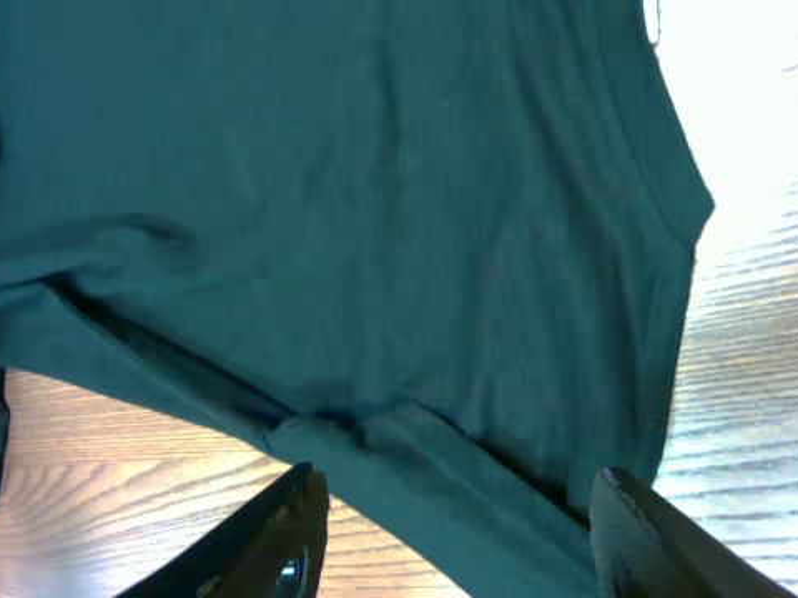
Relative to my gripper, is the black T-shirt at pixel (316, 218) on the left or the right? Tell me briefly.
Confirmed: left.
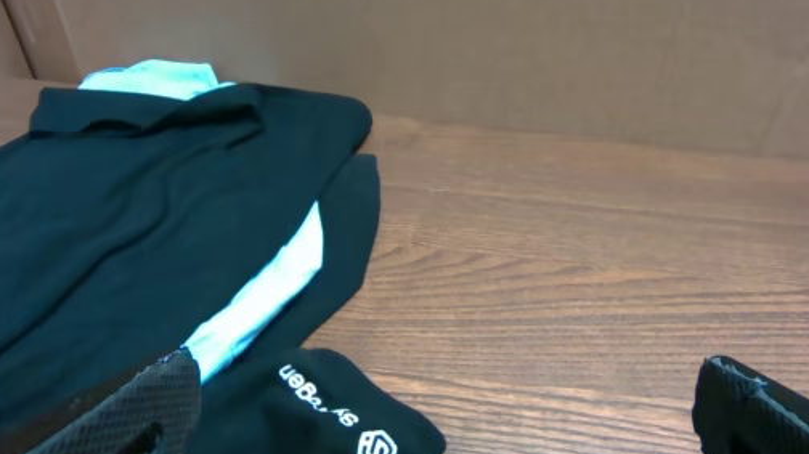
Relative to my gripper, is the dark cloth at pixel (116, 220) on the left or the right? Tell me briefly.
Confirmed: left.
